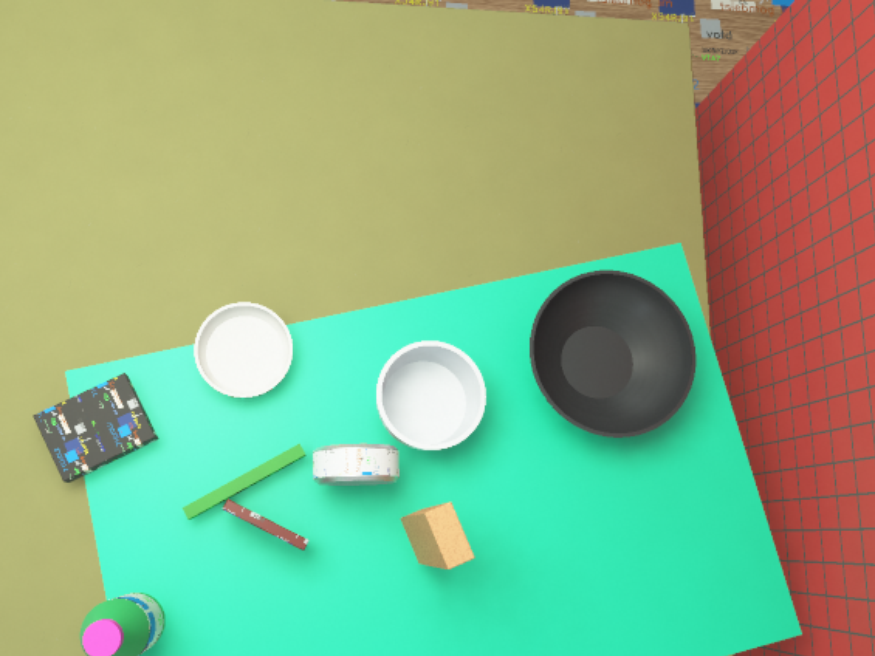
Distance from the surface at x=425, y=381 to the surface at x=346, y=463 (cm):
15 cm
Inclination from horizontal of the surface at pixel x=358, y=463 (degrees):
1 deg
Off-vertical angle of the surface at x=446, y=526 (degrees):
90 deg
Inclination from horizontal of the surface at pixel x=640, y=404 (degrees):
43 deg
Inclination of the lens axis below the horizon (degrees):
74 deg
